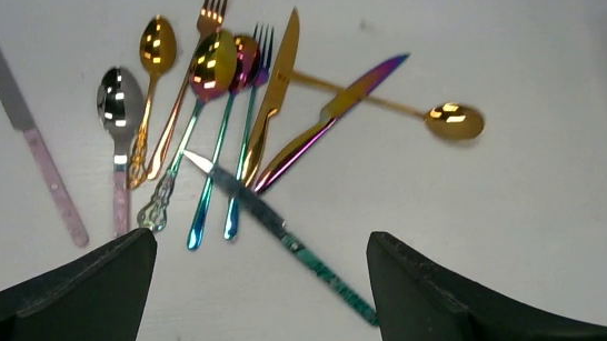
To tap the cutlery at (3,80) on the edge nearest to the gripper, which edge should the gripper aim for, left or right as seen by the camera?
[a] right
[b] left
a
Would moving the gripper left in the camera's view bring it closer to the cutlery?
[a] yes
[b] no
a
